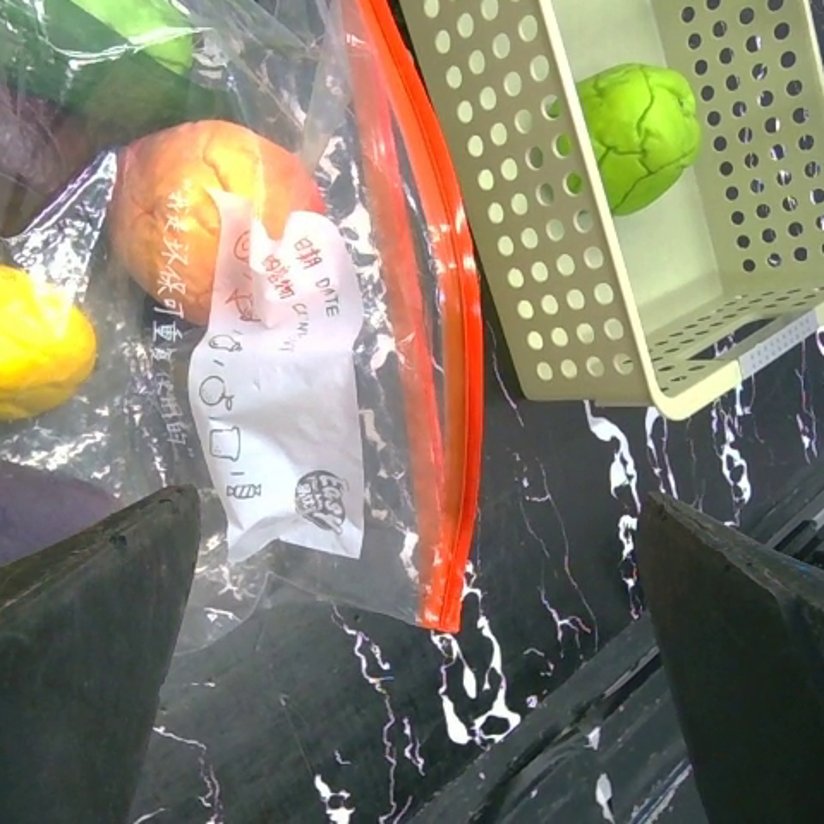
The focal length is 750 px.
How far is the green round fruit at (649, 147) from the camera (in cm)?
33.5
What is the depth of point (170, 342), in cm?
23.1
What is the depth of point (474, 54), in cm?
30.1
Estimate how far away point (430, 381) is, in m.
0.216
